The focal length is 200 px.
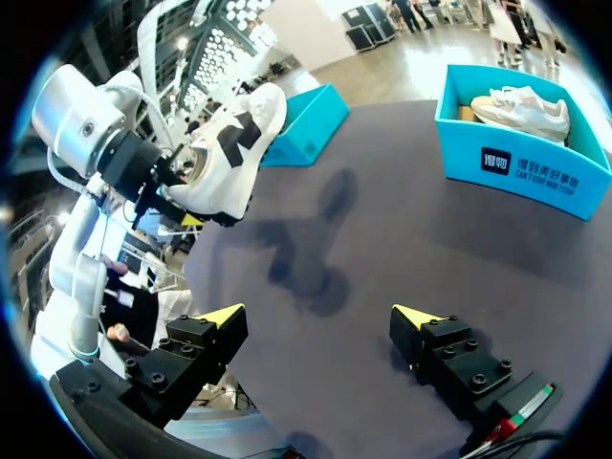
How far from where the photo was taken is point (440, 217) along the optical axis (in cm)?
31.9

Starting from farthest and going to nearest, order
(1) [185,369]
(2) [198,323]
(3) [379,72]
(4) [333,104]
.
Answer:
(3) [379,72]
(4) [333,104]
(2) [198,323]
(1) [185,369]

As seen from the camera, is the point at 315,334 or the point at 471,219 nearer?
the point at 471,219

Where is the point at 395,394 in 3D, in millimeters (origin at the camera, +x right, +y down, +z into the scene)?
(119, 249, 224)

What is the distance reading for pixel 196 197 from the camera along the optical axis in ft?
0.783

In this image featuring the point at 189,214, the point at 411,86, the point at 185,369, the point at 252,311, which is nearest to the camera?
the point at 185,369

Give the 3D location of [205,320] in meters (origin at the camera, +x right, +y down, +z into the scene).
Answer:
(-0.054, 0.040, 0.077)

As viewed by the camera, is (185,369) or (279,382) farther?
(279,382)

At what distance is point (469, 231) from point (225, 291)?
663 mm

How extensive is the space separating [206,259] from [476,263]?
902 millimetres

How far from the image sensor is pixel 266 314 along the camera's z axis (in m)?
0.445

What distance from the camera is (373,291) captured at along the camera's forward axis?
334 millimetres

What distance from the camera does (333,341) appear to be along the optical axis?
1.077 feet

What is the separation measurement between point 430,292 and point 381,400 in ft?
0.643

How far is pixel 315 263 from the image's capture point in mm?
434

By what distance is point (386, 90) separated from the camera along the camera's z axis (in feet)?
6.789

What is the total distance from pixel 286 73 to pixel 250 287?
7.632 metres

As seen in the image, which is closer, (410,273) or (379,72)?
(410,273)

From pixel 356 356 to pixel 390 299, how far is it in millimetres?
114

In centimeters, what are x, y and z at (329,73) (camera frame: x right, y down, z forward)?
(23.9, -387.3, 366.4)

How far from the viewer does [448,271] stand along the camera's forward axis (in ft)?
0.897

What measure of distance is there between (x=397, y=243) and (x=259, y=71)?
7742 mm

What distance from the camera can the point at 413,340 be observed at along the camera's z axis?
77mm
